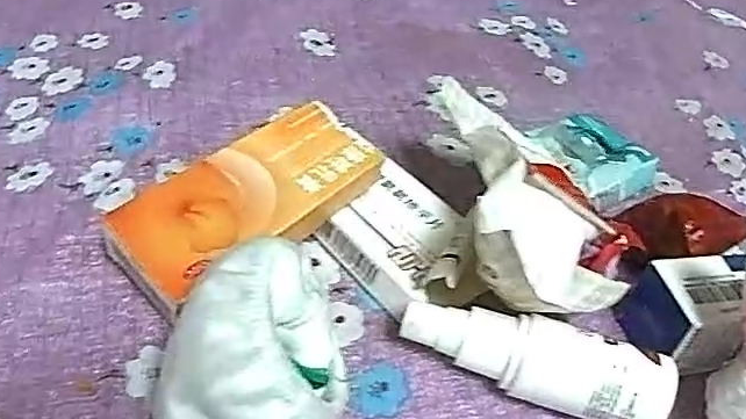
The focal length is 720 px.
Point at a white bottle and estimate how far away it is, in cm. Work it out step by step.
Location: (558, 367)
Edge pixels: (525, 399), (551, 318)
Size in pixels = √((551 − 525)² + (399 − 318)²) = 85 px
Actual size ≈ 2.8 cm
Distance = focal length × actual size / size in pixels = 720 × 2.8 / 85 = 23.7 cm
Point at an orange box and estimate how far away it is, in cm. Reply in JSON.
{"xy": [273, 183], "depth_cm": 26.3}
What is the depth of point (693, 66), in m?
0.470
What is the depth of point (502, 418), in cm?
23.5
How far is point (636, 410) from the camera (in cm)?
21.6
